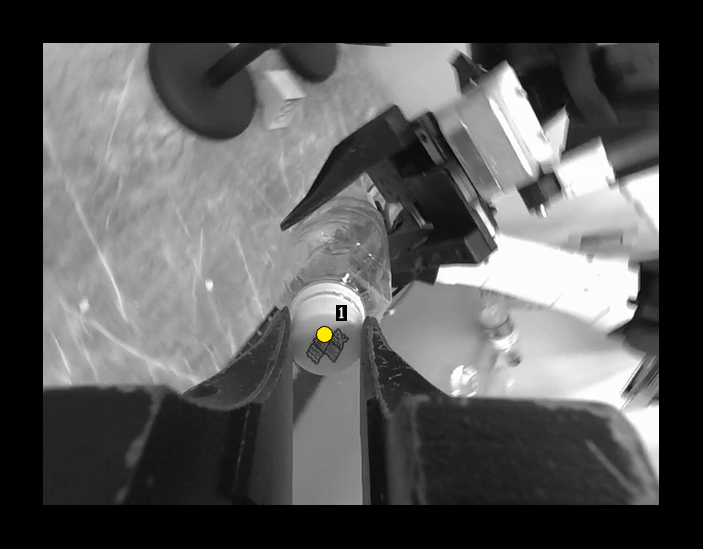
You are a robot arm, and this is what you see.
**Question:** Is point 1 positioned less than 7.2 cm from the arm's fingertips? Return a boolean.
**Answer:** True

